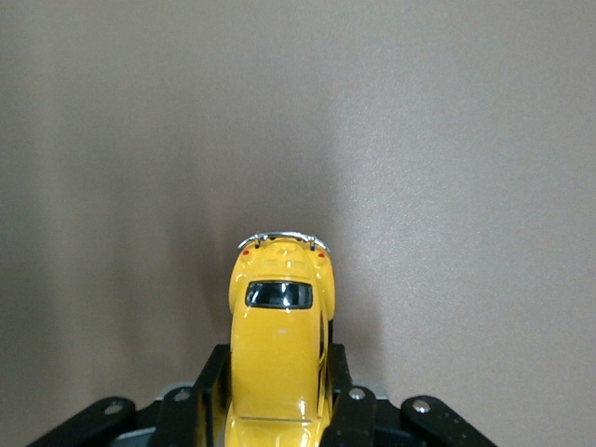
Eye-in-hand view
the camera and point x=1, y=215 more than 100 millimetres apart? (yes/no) Yes.
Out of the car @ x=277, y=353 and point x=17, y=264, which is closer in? car @ x=277, y=353
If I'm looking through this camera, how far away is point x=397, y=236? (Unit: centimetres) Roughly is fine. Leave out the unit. 16
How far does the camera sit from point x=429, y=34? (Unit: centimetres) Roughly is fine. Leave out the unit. 16
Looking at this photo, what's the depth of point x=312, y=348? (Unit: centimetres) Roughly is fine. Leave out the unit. 14
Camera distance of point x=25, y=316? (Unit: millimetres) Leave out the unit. 170
